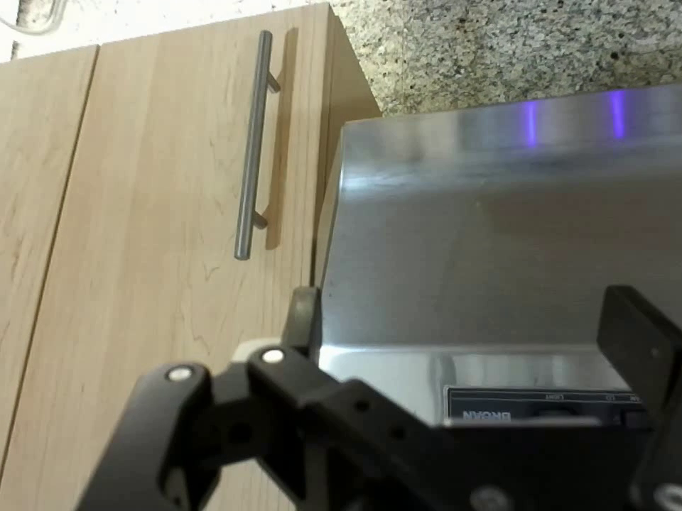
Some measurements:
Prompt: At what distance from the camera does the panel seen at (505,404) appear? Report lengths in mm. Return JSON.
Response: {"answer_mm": 325}

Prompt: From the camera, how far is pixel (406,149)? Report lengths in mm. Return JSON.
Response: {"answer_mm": 238}

